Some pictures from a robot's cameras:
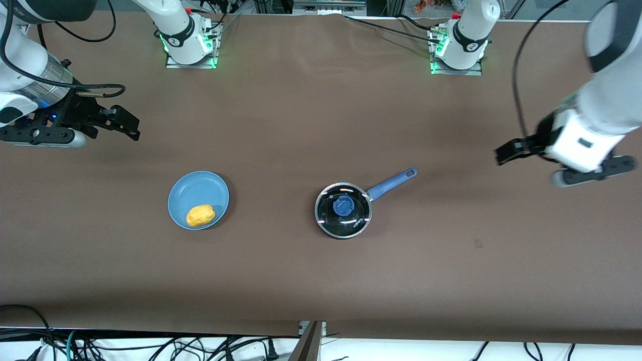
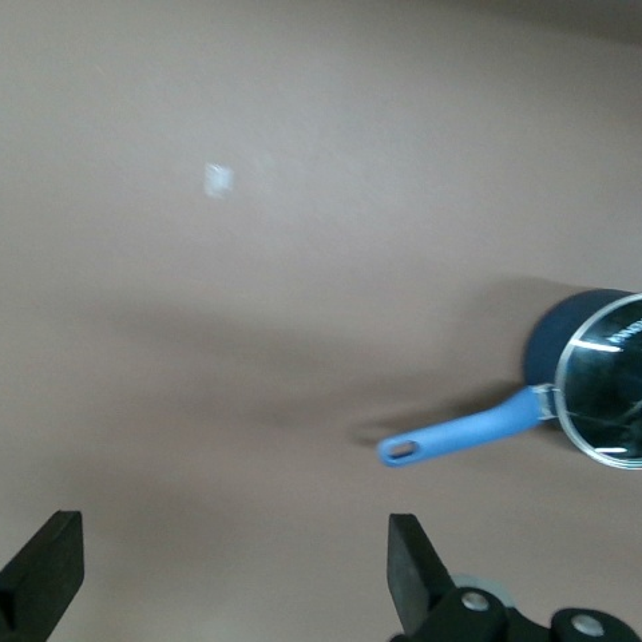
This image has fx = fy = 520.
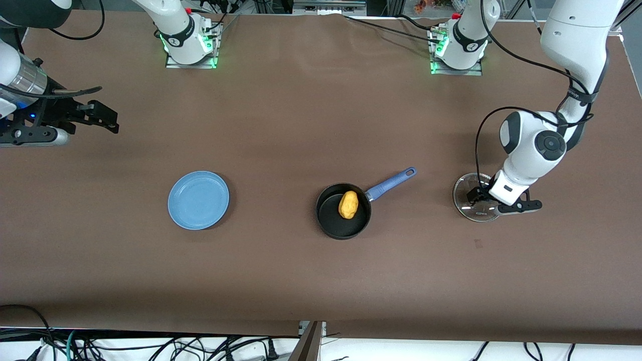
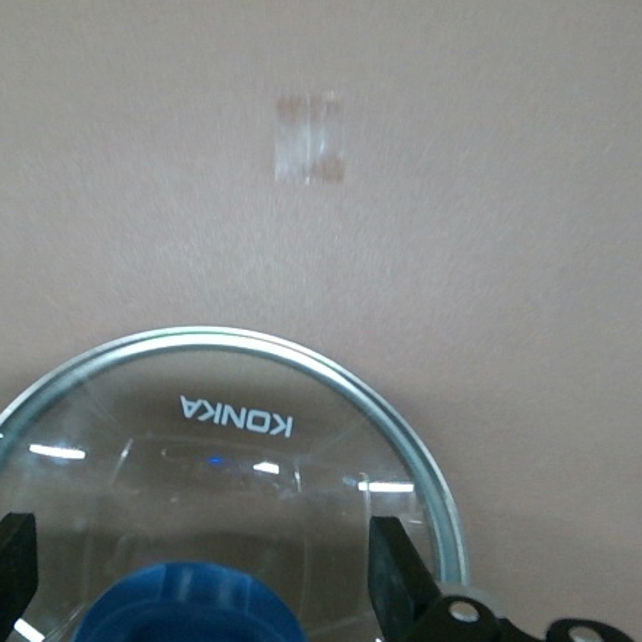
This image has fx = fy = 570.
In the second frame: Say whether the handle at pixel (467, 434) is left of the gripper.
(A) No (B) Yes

A

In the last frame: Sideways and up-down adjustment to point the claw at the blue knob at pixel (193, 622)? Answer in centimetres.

0.1 centimetres left, 0.8 centimetres down

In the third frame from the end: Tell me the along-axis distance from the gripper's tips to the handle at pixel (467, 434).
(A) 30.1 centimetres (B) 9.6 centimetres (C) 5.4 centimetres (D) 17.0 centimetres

A

